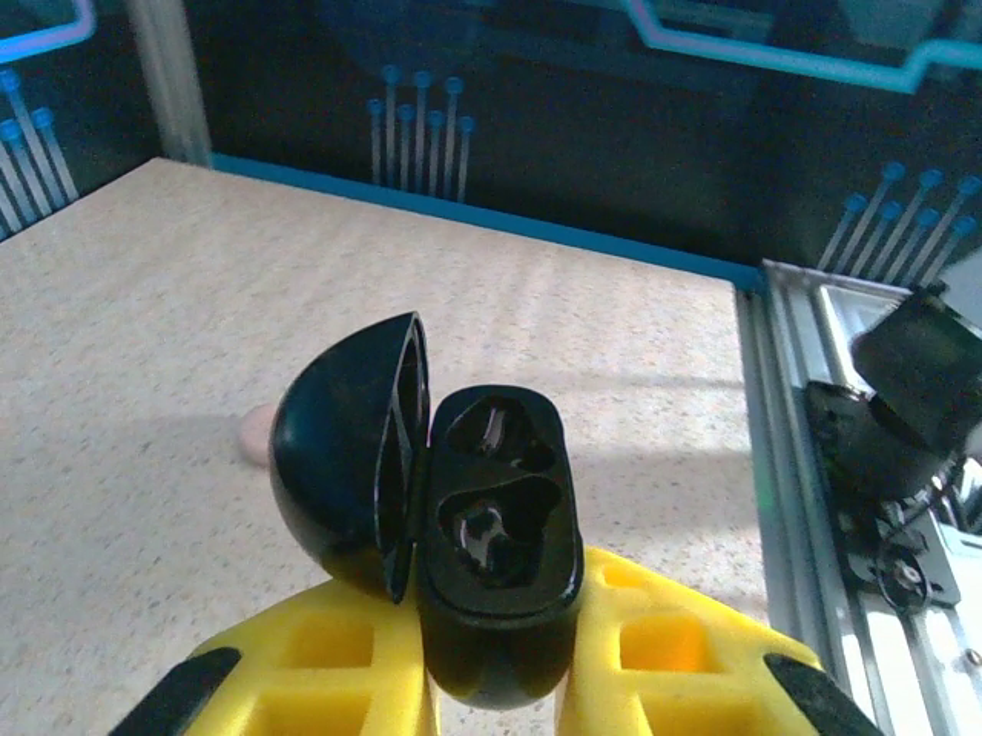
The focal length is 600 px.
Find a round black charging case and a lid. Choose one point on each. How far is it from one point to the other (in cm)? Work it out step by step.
Round black charging case: pixel (376, 486), depth: about 6.1 cm
Lid: pixel (353, 417), depth: about 6.7 cm
Gap across the image: about 0.8 cm
Depth gap = 6.7 - 6.1 = 0.6 cm
Distance = sqrt(gap across the image^2 + depth gap^2) = sqrt(0.8^2 + 0.6^2) = 1.0 cm
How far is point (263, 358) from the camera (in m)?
0.483
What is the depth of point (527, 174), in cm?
69.1
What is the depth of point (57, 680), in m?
0.294
